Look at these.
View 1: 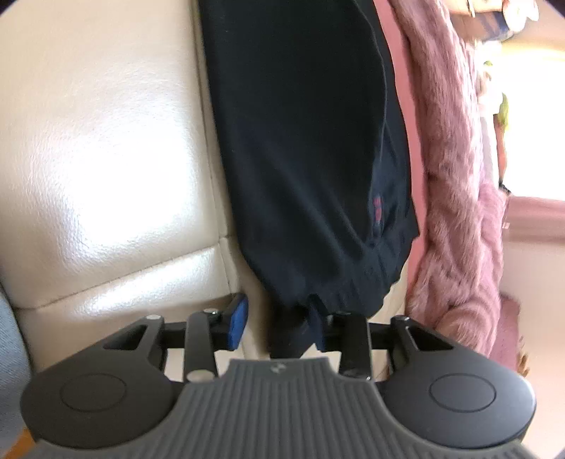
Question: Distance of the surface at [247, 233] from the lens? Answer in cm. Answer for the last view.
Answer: Around 15.5 cm.

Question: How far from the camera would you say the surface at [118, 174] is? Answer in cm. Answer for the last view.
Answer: Around 10.7 cm.

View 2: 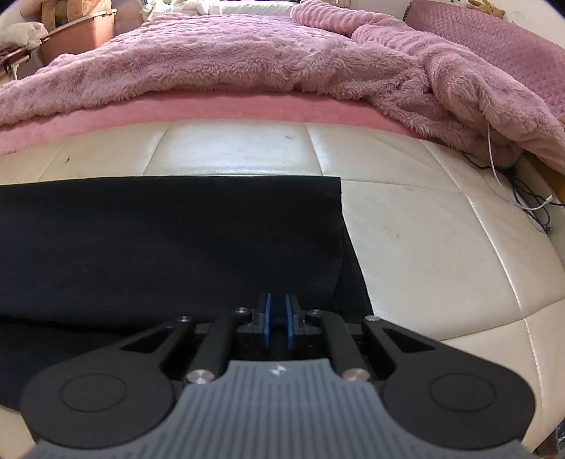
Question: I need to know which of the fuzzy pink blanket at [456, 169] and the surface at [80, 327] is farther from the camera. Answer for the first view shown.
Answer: The fuzzy pink blanket at [456, 169] lies farther out.

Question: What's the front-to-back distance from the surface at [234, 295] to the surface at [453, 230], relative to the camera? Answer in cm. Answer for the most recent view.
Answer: By about 8.4 cm.

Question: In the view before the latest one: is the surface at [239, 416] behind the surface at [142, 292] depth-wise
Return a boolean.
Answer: False

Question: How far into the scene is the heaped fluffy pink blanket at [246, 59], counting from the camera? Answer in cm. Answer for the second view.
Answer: Maybe 36.0 cm.

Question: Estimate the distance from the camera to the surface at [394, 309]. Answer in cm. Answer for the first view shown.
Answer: Depth: 35.6 cm.

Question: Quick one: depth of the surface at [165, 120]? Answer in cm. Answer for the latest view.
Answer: About 35.1 cm.

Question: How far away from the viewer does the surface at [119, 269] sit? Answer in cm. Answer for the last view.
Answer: Somewhere near 15.2 cm.

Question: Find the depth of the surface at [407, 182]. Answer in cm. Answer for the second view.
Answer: Somewhere near 27.9 cm.

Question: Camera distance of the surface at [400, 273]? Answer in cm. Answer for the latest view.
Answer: About 19.9 cm from the camera.

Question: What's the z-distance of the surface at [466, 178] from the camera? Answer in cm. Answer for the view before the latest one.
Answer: Around 38.3 cm.

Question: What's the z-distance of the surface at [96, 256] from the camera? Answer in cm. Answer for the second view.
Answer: That's 15.4 cm.

